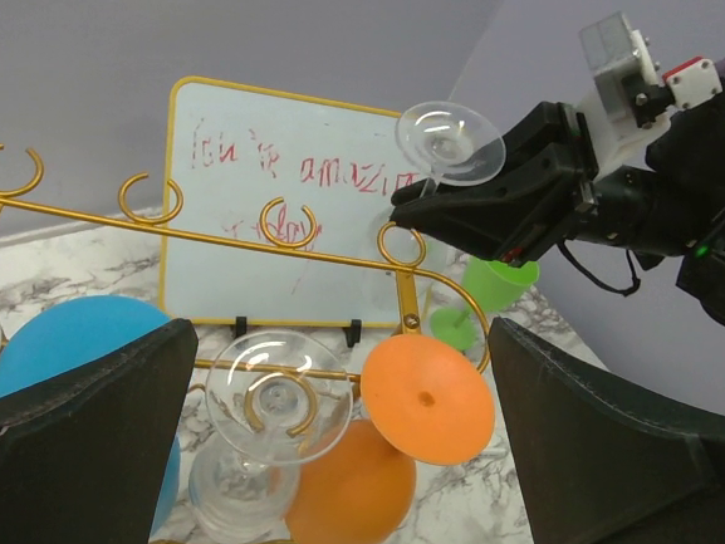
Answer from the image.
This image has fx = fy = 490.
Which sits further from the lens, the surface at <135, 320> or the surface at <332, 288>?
surface at <332, 288>

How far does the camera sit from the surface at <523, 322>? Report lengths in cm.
80.5

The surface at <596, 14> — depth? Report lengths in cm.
69.6

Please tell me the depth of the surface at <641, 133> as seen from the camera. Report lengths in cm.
25.9

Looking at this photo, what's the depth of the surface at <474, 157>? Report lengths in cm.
30.4

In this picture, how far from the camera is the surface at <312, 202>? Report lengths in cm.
60.1

